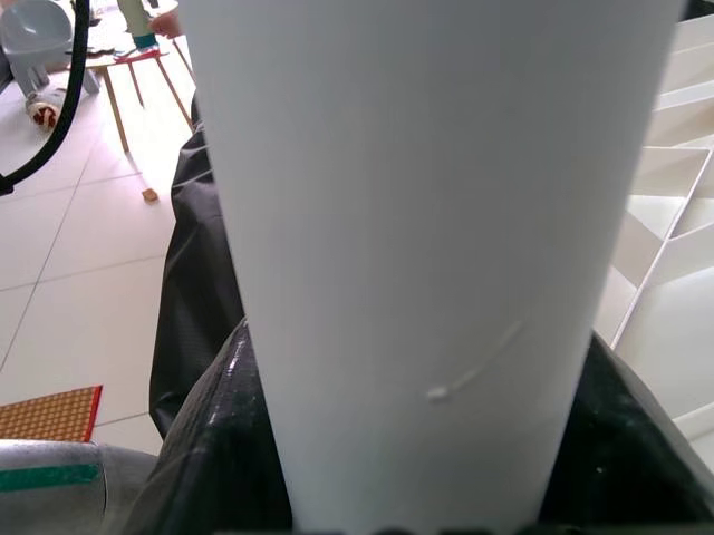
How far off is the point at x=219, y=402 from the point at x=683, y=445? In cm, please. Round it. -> That's roughly 6 cm.
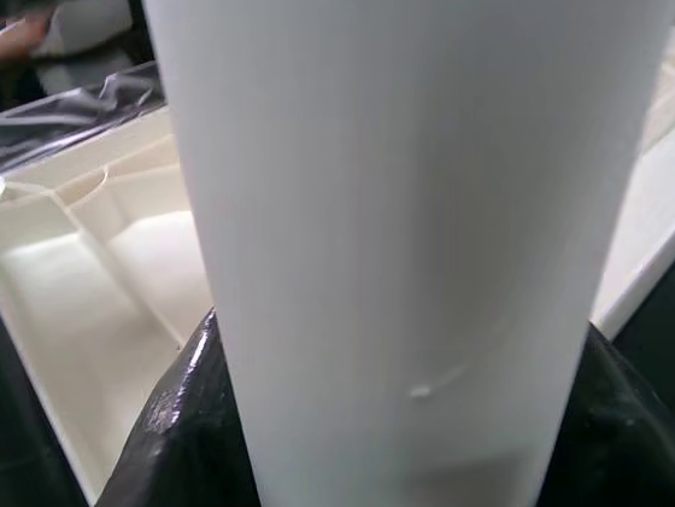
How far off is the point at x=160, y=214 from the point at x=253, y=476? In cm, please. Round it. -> That's roughly 24 cm.
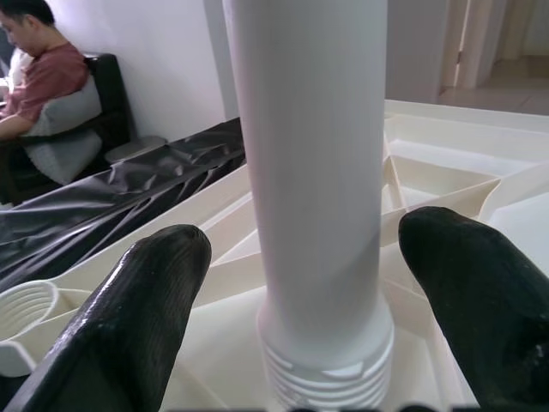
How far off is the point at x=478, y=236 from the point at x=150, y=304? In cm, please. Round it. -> That's roughly 7 cm.
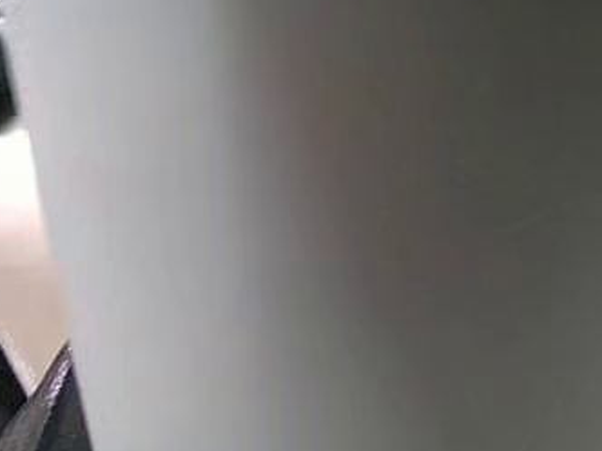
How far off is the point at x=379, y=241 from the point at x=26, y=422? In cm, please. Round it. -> That's roughly 4 cm.
